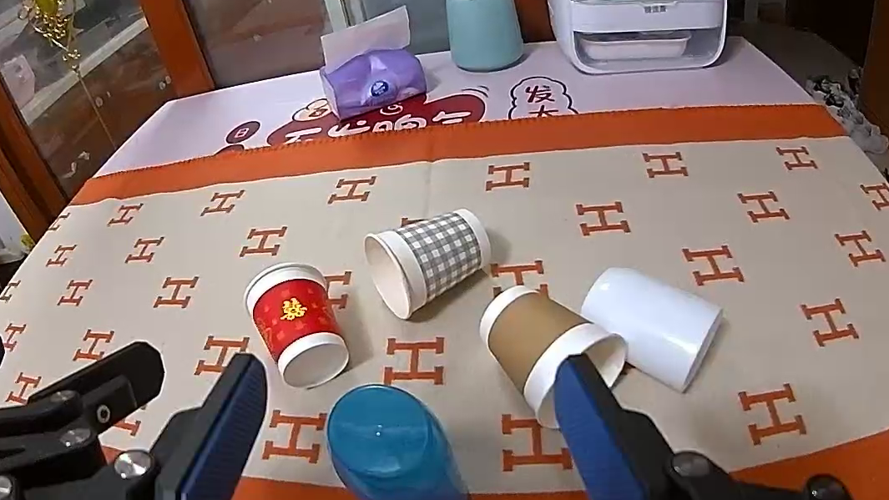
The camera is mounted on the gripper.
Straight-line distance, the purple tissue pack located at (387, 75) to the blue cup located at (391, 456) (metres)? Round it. roughly 0.56 metres
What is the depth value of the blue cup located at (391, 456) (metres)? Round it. Around 0.22 metres.
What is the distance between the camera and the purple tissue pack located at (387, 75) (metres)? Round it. 0.69 metres, roughly.
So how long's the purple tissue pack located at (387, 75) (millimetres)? Looks like 140 millimetres.
